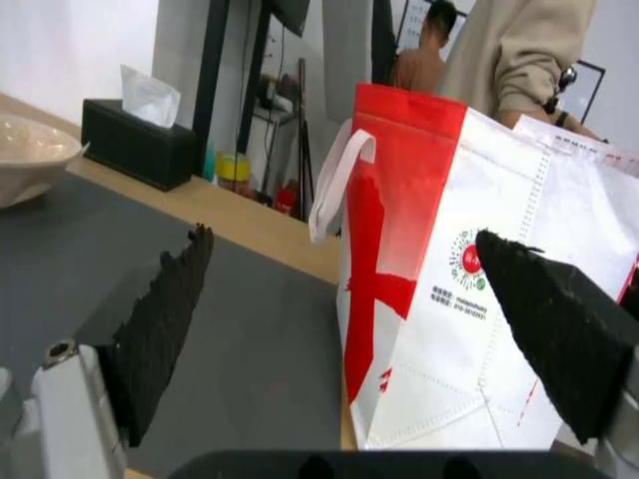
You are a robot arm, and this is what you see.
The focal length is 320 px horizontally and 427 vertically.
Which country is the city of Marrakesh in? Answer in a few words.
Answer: It is in Morocco
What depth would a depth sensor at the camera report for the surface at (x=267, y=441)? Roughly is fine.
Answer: 35 centimeters
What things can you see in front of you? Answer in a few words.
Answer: Bowl, tissue box, red and white bag, table, people
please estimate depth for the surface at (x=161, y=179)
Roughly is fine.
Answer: 72 centimeters
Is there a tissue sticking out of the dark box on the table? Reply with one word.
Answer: Yes
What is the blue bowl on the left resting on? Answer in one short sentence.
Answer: The bowl is not blue but whitish, and it rests on the table.
